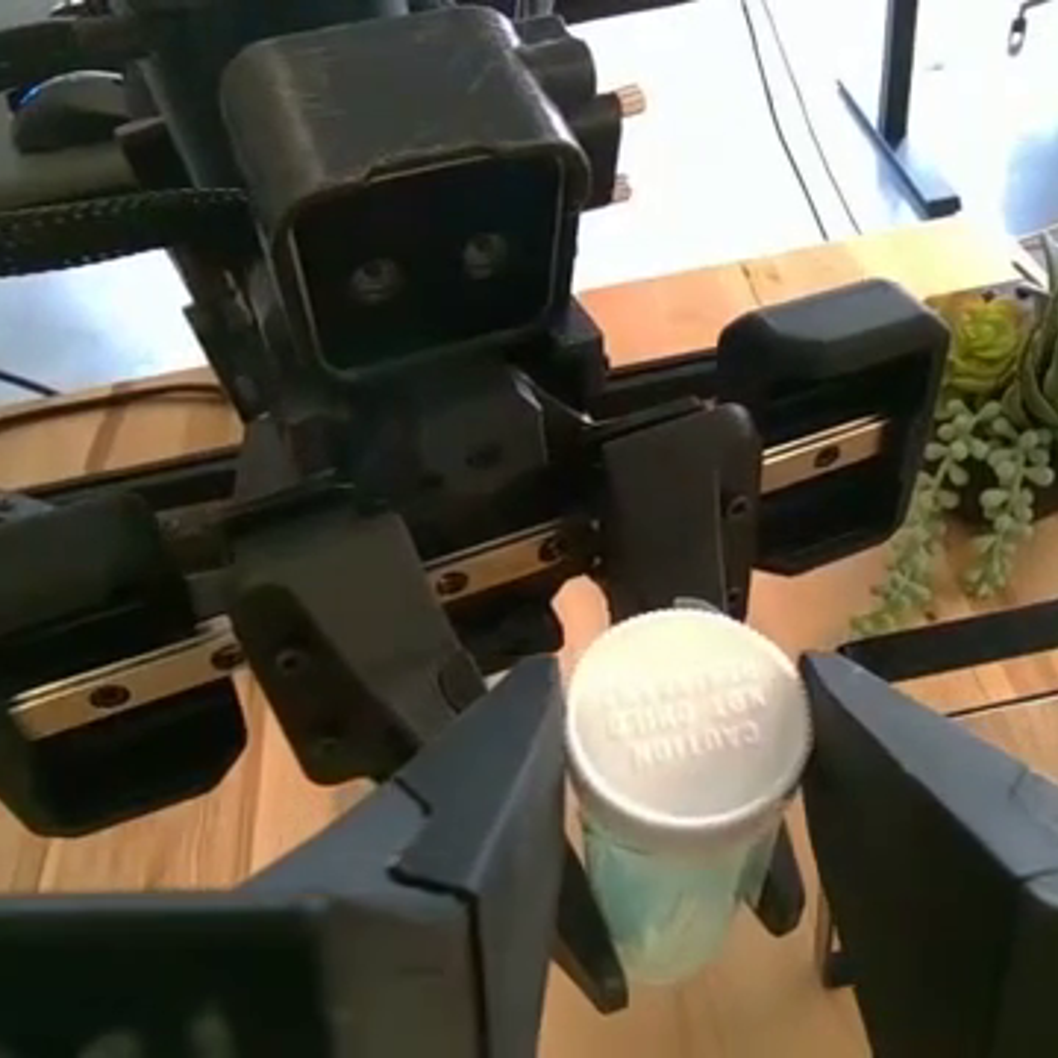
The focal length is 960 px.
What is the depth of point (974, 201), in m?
2.194
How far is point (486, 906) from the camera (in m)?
0.061
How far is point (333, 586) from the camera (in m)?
0.145
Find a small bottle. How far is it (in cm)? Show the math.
Position in the image: (689, 709)
Edge pixels: (579, 812), (799, 772)
Size in pixels = √((799 − 579)² + (812 − 772)²) = 224 px
True size ≈ 2.2 cm
Depth = focal length × true size / size in pixels = 960 × 2.2 / 224 = 9.4 cm
